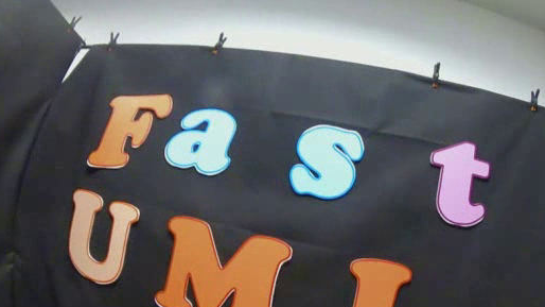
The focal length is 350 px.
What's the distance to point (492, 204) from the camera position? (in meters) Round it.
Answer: 0.79
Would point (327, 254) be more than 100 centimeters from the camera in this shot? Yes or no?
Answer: no
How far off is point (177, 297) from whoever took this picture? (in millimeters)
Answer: 844
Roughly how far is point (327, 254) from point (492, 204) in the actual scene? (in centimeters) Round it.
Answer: 49
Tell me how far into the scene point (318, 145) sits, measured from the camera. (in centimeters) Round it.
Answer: 94
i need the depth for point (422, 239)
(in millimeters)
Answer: 799
